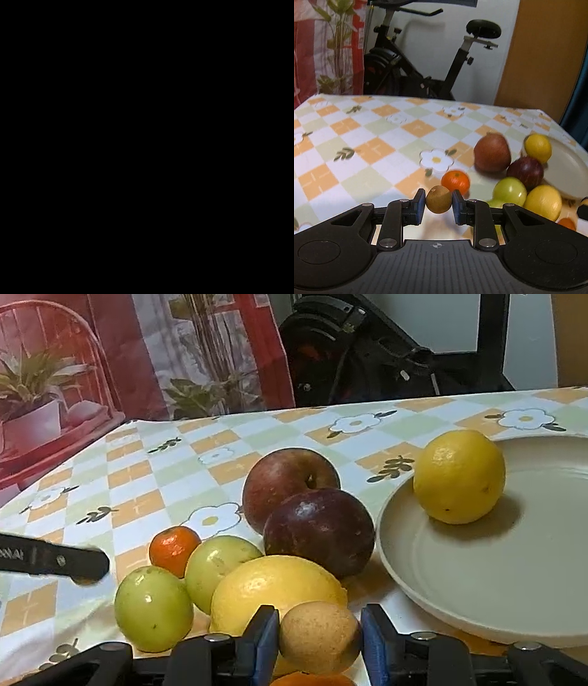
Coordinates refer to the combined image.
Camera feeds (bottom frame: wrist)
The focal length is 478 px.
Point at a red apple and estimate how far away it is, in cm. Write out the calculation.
Position in the image: (290, 479)
Edge pixels: (241, 508), (325, 458)
Span in the image = sqrt((325 - 241)^2 + (508 - 458)^2) = 98 px
True span ≈ 6.3 cm
Distance = focal length * true span / span in the image = 478 * 6.3 / 98 = 30.7 cm
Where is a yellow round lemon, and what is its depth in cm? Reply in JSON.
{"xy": [458, 476], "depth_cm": 25.7}
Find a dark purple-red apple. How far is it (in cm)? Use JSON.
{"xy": [320, 530], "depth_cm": 23.8}
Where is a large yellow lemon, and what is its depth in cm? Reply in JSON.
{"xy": [275, 589], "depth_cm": 19.9}
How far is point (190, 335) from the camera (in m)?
1.12
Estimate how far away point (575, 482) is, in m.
0.28
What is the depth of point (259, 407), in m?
1.30
